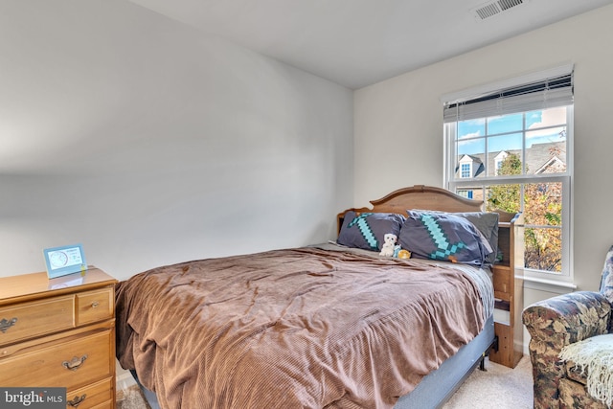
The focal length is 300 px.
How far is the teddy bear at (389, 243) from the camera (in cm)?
240.4
